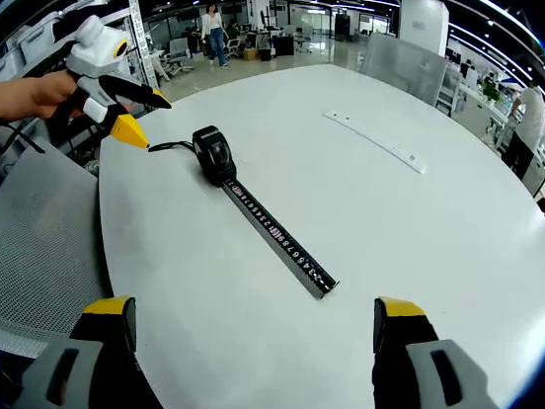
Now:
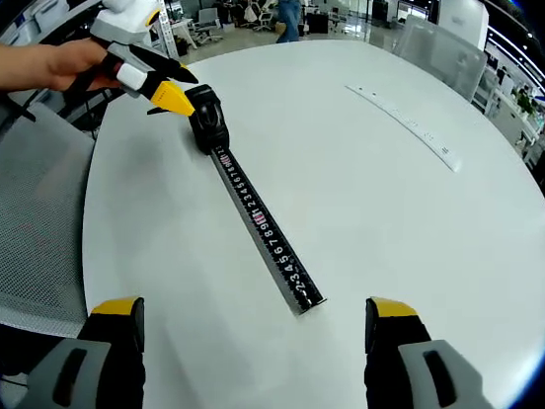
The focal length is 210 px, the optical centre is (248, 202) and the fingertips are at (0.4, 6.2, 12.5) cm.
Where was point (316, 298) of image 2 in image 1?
[331, 283]
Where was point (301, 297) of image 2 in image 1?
[320, 285]
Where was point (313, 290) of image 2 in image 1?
[328, 278]
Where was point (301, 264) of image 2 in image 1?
[315, 261]
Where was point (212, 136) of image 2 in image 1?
[222, 171]
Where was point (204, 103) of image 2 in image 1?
[215, 143]
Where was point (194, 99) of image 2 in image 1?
[203, 140]
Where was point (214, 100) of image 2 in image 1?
[223, 140]
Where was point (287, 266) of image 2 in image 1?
[305, 264]
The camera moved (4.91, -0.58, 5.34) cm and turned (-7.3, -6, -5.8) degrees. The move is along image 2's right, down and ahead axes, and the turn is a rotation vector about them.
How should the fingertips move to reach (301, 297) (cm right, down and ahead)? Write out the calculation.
Match in image 1: (320, 285)
Lens distortion: too large to triangulate
Depth by eye: about 15.8 cm
Right of the camera: about 4.4 cm
Down from the camera: about 7.9 cm
From the fingertips = (right, down, depth) - fingertips = (4.4, 7.9, 15.8) - (0.4, 6.2, 12.5) = (4.0, 1.7, 3.3) cm
Would closing now pinch that exact spot? no
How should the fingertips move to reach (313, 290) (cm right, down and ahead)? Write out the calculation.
Match in image 1: (328, 278)
Lens distortion: too large to triangulate
Depth by eye: about 16.0 cm
Right of the camera: about 5.5 cm
Down from the camera: about 7.4 cm
From the fingertips = (right, down, depth) - fingertips = (5.5, 7.4, 16.0) - (0.4, 6.2, 12.5) = (5.1, 1.2, 3.5) cm
Would closing now pinch that exact spot? no
